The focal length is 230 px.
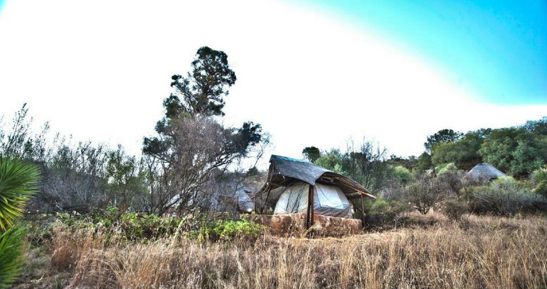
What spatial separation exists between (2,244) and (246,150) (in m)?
10.6

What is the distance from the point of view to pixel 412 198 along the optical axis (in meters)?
14.6

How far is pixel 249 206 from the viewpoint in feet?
63.5

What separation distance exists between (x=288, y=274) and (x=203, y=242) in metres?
2.64

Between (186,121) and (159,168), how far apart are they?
1907 mm

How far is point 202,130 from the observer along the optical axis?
860 centimetres

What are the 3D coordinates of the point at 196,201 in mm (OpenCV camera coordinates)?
(-2378, 1756, 7277)

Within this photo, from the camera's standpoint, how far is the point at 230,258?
4.41 m

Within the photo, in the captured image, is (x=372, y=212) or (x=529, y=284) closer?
(x=529, y=284)

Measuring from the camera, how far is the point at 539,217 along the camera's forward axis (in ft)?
32.7

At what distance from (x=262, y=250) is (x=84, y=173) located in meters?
9.16

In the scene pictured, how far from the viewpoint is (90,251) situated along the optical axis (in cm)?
392

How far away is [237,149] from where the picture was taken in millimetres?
11273

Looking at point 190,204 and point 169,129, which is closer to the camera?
point 190,204

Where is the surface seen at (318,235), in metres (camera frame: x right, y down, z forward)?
(1.98, 4.01, 10.30)

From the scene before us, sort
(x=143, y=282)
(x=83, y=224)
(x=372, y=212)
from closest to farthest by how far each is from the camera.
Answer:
1. (x=143, y=282)
2. (x=83, y=224)
3. (x=372, y=212)

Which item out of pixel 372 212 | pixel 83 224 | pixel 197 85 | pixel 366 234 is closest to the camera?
pixel 83 224

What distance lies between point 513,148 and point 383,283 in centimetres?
3889

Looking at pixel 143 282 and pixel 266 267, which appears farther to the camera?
pixel 266 267

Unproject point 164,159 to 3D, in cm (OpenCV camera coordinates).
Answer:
(-391, 53, 839)

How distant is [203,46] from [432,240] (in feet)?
64.2

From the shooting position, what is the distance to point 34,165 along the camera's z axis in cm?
276

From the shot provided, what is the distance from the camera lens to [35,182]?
229 cm
